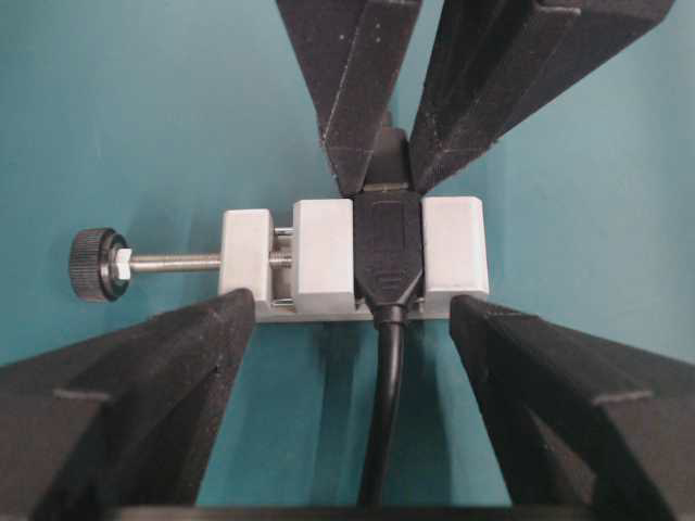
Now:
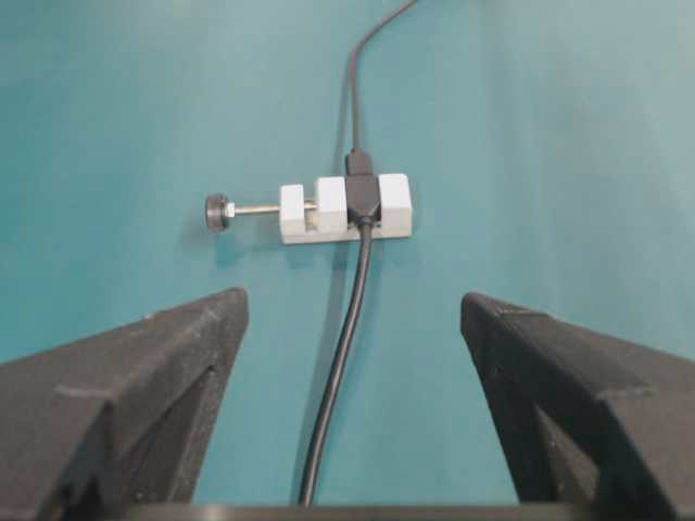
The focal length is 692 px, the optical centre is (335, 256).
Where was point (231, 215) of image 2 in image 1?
[125, 276]
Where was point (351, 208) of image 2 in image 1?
[363, 288]
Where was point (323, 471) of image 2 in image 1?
out of view
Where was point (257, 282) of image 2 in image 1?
hidden
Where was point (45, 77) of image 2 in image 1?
out of view
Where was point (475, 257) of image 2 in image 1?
hidden
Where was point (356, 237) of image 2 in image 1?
[373, 315]
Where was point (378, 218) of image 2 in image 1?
[417, 290]
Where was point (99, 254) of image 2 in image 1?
out of view
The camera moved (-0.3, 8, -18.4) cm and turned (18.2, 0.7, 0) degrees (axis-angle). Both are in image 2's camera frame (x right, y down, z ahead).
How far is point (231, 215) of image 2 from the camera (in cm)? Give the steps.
In image 1: (125, 276)
Lens distortion: small
With the camera's turn undone = (125, 276) rotated by (-18.2, -0.7, 0) degrees = (102, 506)
Shift in y = 506 - 215 = 291 px
Pixels from centre = 506 - 256 = 250 px
Depth = (focal length * move down - pixels from centre * move ahead) / shift = (692 * 8 - 250 * (-18.4)) / 291 = (5536 - (-4600)) / 291 = 10136 / 291 = 34.8 cm
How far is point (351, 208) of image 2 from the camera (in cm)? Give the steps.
In image 1: (363, 288)
Lens distortion: small
With the camera's turn undone = (363, 288) rotated by (-18.2, -0.7, 0) degrees = (356, 519)
Shift in y = 519 - 208 = 311 px
Pixels from centre = 519 - 256 = 263 px
Depth = (focal length * move down - pixels from centre * move ahead) / shift = (692 * 8 - 263 * (-18.4)) / 311 = (5536 - (-4839.2)) / 311 = 10375.2 / 311 = 33.4 cm
